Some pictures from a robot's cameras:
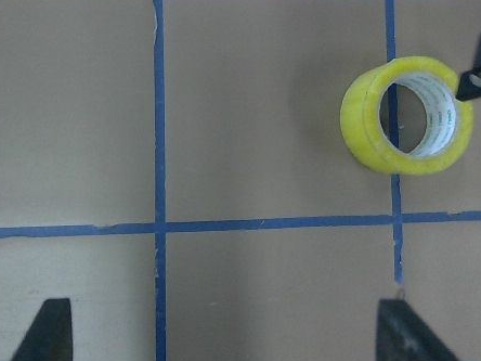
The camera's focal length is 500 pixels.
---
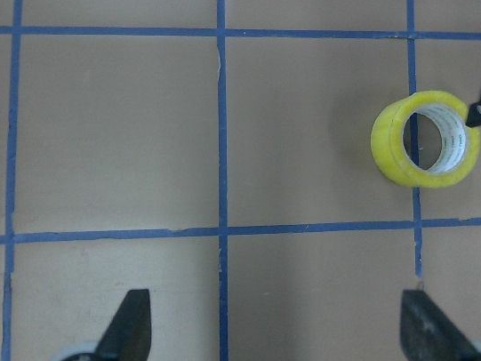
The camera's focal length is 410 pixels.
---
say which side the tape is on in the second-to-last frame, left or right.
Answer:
Right.
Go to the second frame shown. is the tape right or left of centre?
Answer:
Right.
